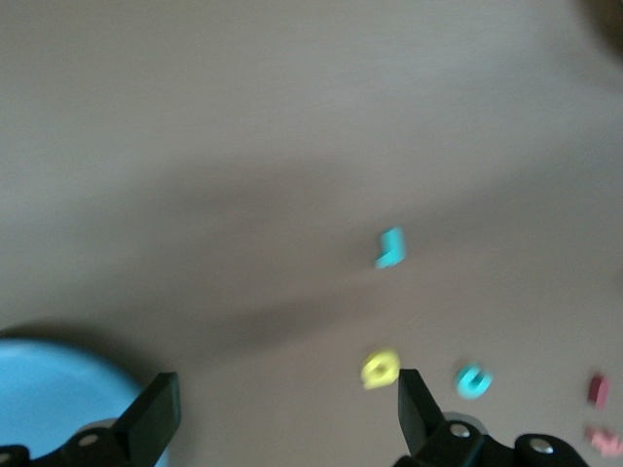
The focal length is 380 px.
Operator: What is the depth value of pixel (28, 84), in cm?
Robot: The camera is 23.8 cm from pixel (28, 84).
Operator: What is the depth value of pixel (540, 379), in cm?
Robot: The camera is 31.8 cm from pixel (540, 379).
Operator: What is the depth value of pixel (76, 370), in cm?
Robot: The camera is 28.6 cm from pixel (76, 370).
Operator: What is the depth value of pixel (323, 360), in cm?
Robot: The camera is 30.2 cm from pixel (323, 360).
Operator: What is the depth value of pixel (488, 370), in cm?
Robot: The camera is 31.2 cm from pixel (488, 370).
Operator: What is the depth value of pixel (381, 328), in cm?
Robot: The camera is 29.7 cm from pixel (381, 328).
